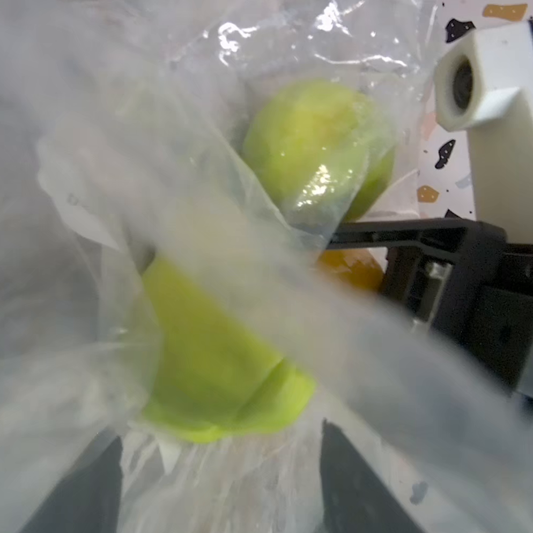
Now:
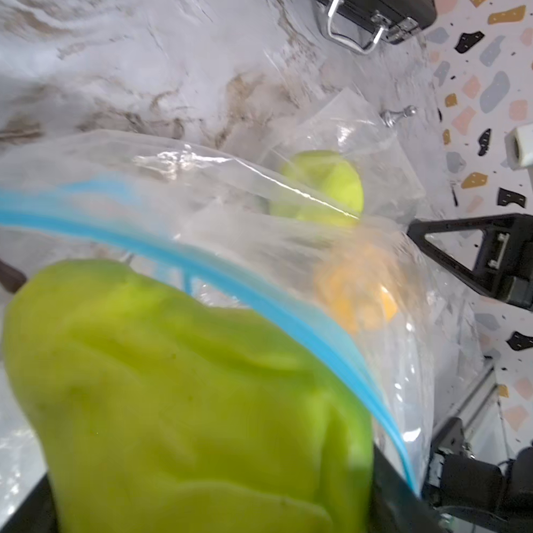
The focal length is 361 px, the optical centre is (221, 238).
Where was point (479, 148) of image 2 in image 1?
[438, 157]
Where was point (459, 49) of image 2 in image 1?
[445, 34]
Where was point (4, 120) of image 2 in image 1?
out of view
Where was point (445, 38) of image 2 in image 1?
[433, 17]
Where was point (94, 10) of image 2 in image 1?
out of view
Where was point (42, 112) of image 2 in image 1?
out of view
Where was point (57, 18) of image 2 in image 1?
out of view
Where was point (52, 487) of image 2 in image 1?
moved
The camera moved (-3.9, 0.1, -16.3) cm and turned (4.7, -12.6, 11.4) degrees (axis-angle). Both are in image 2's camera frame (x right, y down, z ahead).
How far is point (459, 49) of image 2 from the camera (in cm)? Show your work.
Same point in image 1: (445, 34)
Lens distortion: small, but non-square pixels can throw off triangulation
Depth ~ 64.5 cm
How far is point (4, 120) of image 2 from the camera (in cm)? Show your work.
Same point in image 1: out of view, so can't triangulate
Depth ~ 18.8 cm
